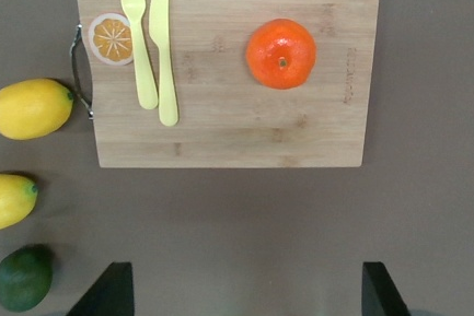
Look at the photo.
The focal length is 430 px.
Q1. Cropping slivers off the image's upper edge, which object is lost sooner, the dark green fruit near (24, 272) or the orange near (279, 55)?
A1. the orange

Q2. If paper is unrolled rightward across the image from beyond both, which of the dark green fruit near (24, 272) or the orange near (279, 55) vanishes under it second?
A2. the orange

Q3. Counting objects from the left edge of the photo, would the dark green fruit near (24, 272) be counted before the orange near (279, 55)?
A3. yes

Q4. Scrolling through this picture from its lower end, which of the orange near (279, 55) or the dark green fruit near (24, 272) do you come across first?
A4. the dark green fruit

